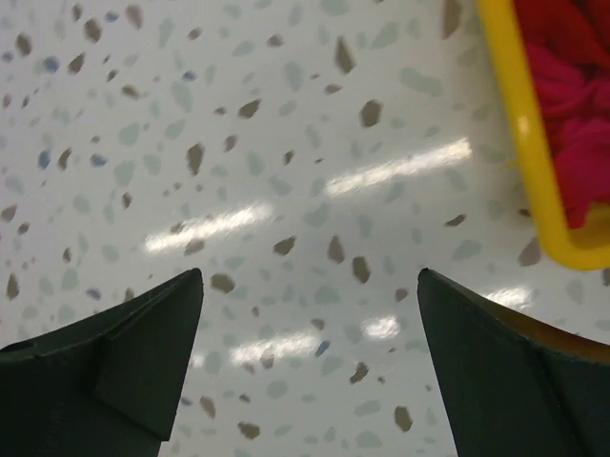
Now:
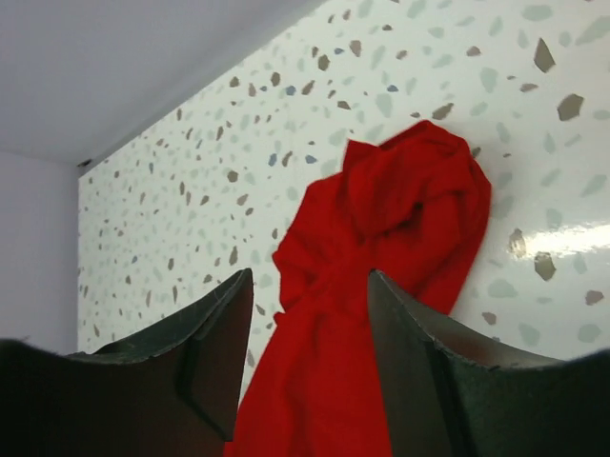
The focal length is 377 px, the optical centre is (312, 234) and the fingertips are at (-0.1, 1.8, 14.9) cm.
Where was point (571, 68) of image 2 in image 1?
[370, 72]
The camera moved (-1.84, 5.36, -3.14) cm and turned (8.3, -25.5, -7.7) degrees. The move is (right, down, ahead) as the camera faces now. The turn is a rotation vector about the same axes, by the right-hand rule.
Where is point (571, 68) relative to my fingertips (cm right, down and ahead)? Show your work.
Match in image 1: (370, 72)
Lens distortion: small
Without the rotation = (370, 72) rotated by (-8.3, 25.5, 7.7) degrees = (582, 131)
Disparity in y = 131 - 68 = 63 px
Pixels from centre = 131 - 234 = -103 px
Depth = (focal length × move down - pixels from centre × move ahead) / disparity = (377 × 5.36 - (-103) × (-3.14)) / 63 = (2020.72 - 323.42) / 63 = 1697.3 / 63 = 26.9 cm
Right of the camera ≈ 18.8 cm
Down from the camera ≈ -12.1 cm
Offset = (right, down, depth) - fingertips = (18.8, -12.1, 26.9) - (-0.1, 1.8, 14.9) = (18.9, -13.9, 12.0) cm
Between the fingers? no
